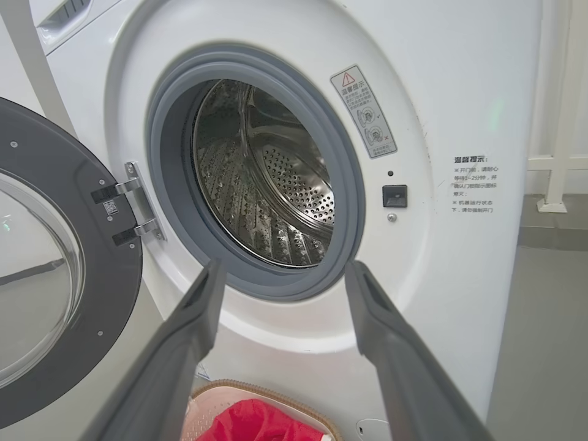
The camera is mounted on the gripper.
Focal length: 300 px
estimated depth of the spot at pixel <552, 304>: 657 millimetres
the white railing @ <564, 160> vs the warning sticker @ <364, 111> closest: the warning sticker
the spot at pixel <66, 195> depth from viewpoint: 370 millimetres
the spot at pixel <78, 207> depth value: 382 millimetres
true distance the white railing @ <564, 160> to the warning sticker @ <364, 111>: 843 millimetres
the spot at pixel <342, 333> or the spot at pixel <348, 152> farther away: the spot at pixel <342, 333>
